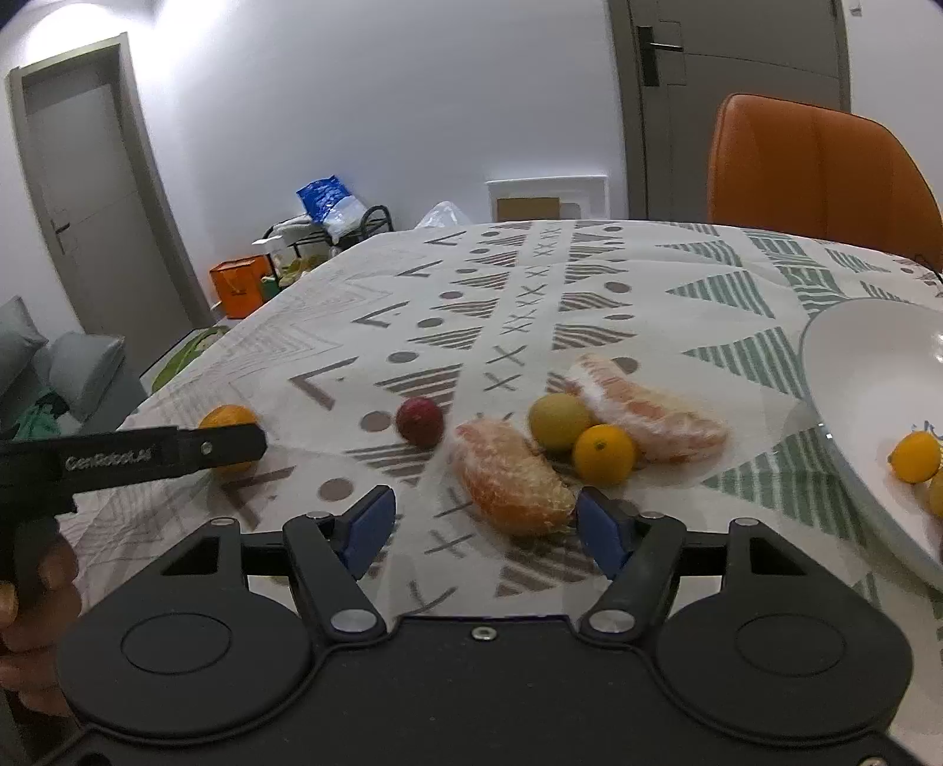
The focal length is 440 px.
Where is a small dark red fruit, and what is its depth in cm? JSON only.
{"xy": [420, 420], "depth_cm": 20.0}
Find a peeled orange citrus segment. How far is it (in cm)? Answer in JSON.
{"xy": [510, 481], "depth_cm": 16.4}
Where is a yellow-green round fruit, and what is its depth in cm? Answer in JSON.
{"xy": [557, 422], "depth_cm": 18.6}
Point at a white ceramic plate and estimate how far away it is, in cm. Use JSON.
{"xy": [849, 366], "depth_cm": 17.1}
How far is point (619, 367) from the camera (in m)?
0.23
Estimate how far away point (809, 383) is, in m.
0.14
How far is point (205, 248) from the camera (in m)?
2.23
